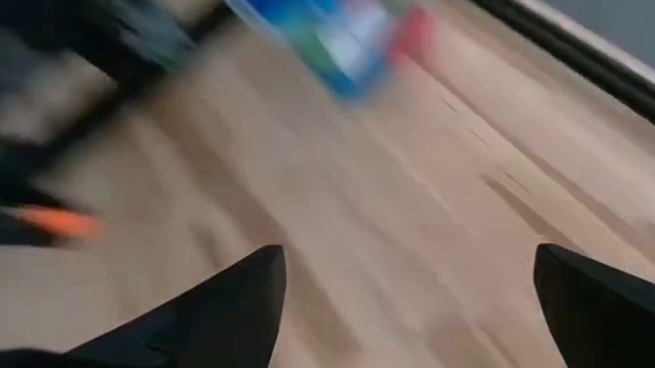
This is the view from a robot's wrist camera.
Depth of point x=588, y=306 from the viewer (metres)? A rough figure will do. ~0.08 m
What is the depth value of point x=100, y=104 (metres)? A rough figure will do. ~0.63 m
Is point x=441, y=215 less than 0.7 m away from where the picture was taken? yes
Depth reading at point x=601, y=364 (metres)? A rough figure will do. ~0.08 m
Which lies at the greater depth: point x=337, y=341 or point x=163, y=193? point x=163, y=193
